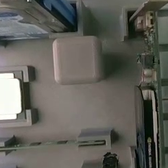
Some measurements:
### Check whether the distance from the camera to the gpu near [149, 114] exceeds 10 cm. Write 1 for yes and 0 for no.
1

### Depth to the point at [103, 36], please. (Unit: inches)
11.9 in

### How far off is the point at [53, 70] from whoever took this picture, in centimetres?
31.2 cm

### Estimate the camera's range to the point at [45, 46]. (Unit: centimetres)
31.2 cm

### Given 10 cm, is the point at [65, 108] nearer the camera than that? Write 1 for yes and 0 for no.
0

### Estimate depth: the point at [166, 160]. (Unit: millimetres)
304 mm

